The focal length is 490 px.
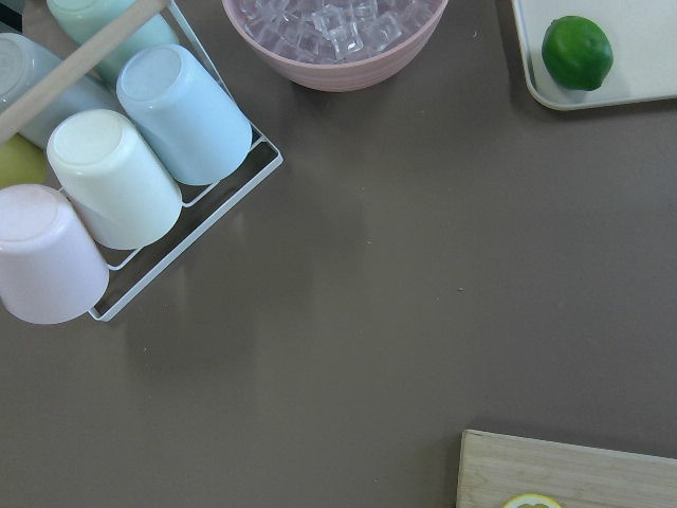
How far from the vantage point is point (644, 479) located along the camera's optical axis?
0.372 metres

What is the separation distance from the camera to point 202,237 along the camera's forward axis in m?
0.455

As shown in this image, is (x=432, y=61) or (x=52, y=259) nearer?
(x=52, y=259)

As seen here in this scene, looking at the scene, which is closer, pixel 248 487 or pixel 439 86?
pixel 248 487

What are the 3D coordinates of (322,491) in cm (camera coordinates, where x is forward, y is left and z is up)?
(39.9, 1.4, -19.0)

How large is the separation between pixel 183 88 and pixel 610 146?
1.193 ft

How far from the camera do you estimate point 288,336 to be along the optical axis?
42.8cm

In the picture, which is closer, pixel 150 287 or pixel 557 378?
pixel 557 378

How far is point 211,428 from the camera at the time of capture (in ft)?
1.371

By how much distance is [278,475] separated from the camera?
40.5 cm

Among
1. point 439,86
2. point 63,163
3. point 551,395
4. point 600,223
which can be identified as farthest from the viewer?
point 439,86

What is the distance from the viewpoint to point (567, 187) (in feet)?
1.421

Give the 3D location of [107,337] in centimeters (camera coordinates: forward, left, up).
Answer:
(44.3, 20.8, -7.2)

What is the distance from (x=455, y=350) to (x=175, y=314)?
0.248m

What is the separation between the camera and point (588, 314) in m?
0.409

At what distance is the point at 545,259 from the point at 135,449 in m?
0.386

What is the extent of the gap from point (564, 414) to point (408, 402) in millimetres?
124

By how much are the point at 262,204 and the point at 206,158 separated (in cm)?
11.2

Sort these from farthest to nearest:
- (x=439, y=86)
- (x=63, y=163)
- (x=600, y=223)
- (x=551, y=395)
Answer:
(x=439, y=86) > (x=600, y=223) > (x=551, y=395) > (x=63, y=163)

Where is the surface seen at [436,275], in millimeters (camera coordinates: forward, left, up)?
(428, -85, -16)

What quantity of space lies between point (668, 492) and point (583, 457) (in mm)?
65

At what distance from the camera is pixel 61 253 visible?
1.039 ft

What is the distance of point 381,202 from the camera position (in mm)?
447
